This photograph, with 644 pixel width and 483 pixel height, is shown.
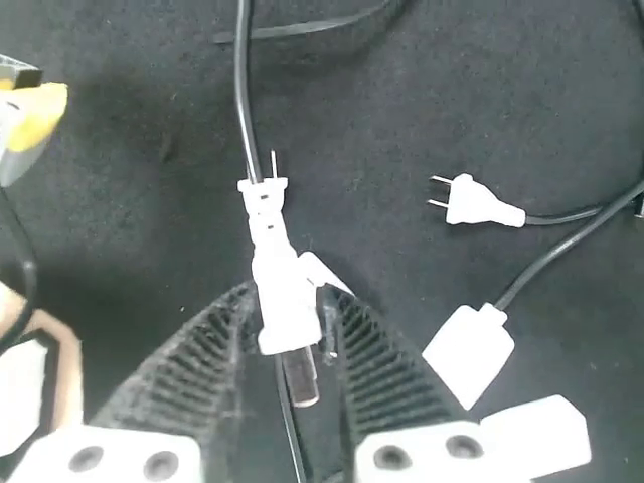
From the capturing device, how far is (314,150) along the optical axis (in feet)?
0.751

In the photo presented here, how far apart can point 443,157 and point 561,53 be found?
73mm

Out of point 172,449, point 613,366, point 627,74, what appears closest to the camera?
point 172,449

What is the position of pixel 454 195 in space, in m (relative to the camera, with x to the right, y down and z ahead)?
(0.068, -0.020, 0.224)

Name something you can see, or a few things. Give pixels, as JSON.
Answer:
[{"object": "white two-prong plug", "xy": [274, 253]}]

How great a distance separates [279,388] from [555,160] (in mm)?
186

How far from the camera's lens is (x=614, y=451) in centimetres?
25.5

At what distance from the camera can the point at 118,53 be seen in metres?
0.223

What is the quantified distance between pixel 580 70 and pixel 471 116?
0.180 ft

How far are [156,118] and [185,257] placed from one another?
72 mm

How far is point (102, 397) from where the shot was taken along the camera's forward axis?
0.256 m

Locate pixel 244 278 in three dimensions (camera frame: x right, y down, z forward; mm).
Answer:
(-38, 23, 242)

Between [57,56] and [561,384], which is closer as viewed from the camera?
[57,56]

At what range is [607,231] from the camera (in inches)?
9.19

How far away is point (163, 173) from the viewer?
0.763ft

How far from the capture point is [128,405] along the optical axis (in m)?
0.085

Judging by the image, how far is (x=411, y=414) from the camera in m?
0.084

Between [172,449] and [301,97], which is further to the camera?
[301,97]
